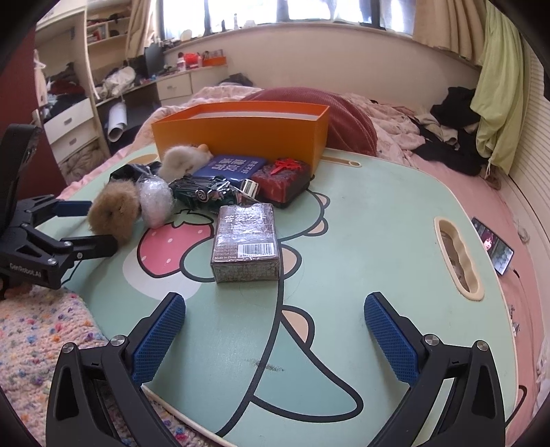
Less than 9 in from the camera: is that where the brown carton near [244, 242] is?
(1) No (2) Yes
(2) Yes
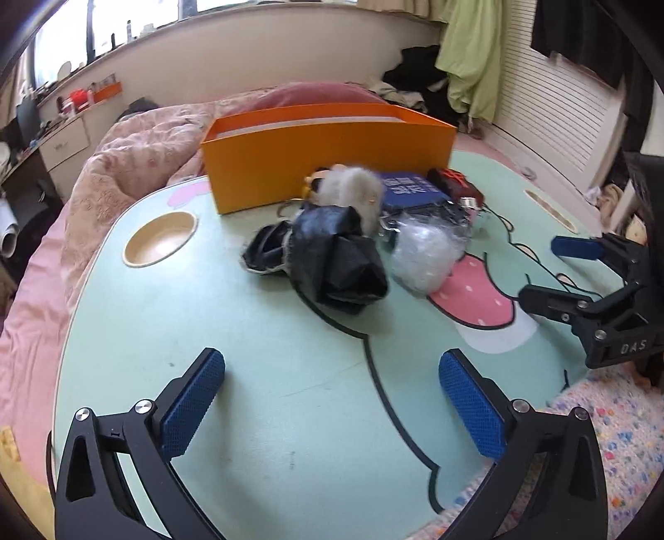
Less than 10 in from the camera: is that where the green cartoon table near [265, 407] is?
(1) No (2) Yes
(2) Yes
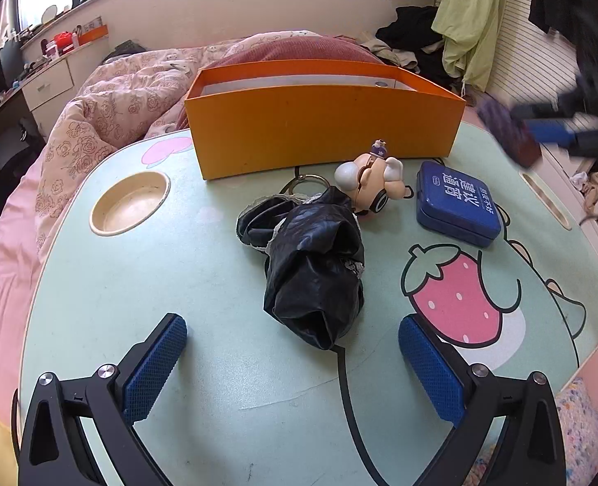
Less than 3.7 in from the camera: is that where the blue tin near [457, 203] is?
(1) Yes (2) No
(2) No
